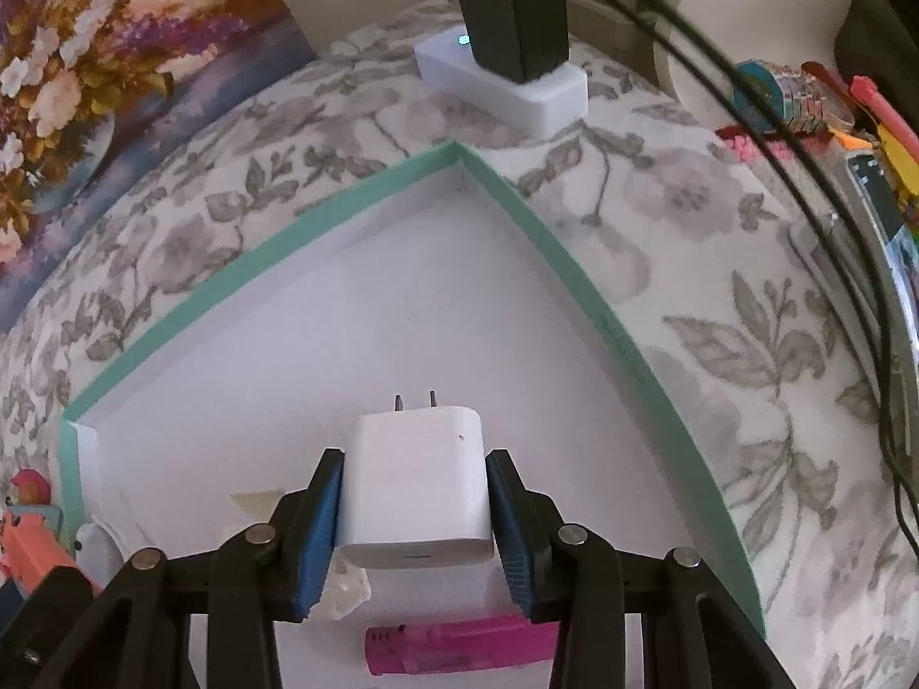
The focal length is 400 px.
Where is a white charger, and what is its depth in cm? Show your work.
Pixel: (412, 495)
Edges: (341, 487), (485, 476)
Apparent span = sqrt((485 - 341)^2 + (487 - 476)^2) = 144 px
Actual span: about 3.9 cm
Depth = focal length * actual span / apparent span = 400 * 3.9 / 144 = 10.8 cm
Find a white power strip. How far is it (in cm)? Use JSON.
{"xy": [541, 105], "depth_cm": 16.8}
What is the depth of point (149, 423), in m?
0.191
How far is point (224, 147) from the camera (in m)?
0.278
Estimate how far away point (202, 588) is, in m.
0.063
